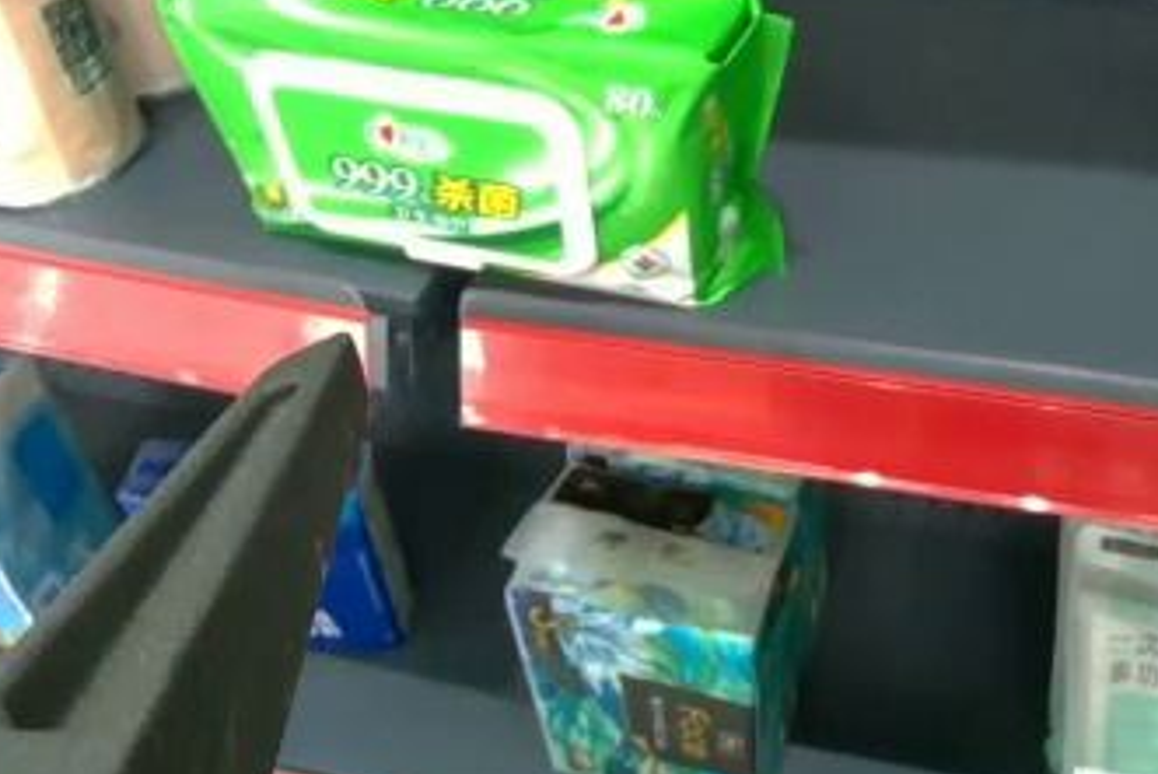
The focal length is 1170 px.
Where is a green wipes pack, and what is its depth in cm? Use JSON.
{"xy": [467, 85], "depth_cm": 34.7}
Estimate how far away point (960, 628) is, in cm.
79.3
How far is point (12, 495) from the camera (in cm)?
74.7
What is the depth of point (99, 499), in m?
0.815
